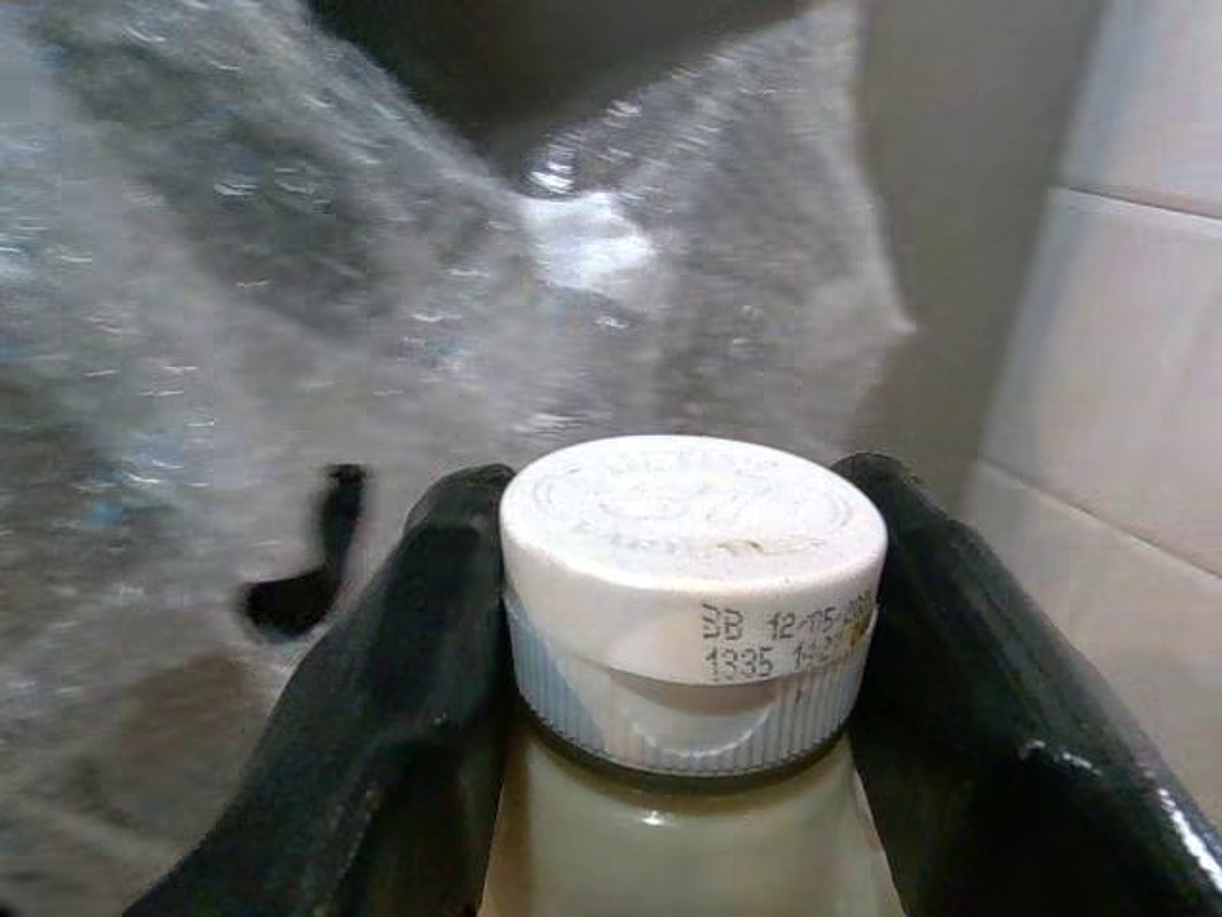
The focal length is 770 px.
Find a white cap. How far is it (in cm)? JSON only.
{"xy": [694, 574], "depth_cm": 6.0}
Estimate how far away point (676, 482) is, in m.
0.08
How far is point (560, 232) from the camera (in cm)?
20.3
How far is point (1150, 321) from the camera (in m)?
0.50
